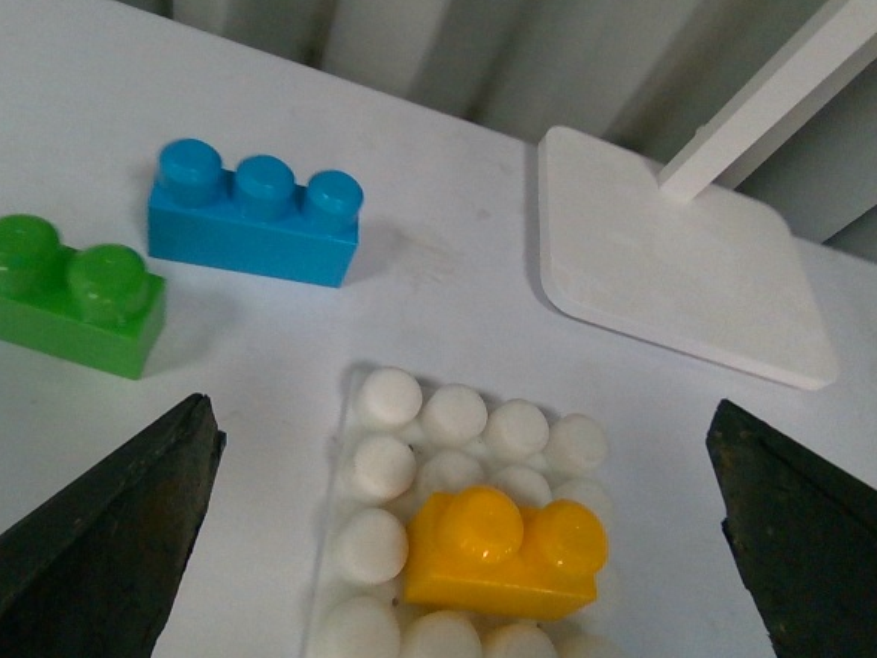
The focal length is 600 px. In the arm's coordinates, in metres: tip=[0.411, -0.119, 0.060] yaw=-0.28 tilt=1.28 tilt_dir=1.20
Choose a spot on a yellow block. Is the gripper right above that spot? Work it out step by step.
Yellow block: at (486, 554)
Spot straight below the gripper: (295, 641)
Error right in the image ≈ 0.050 m
Error up in the image ≈ 0.015 m
Image right, in the arm's axes = (cos(yaw), sin(yaw)) = (cos(-0.28), sin(-0.28)) = (0.961, -0.276)
Image up, in the arm's axes = (-sin(yaw), cos(yaw)) = (0.276, 0.961)
Move = error right × image right + error up × image up = 0.050 × (0.961, -0.276) + 0.015 × (0.276, 0.961) = (0.052, 0.001) m
Target = tip + move = (0.411, -0.119) + (0.052, 0.001) = (0.463, -0.118) m
Length of the move = √(0.052² + 0.001²) = 0.052 m
Lined up (within 0.02 m)? 0.052 ≥ 0.02, so no
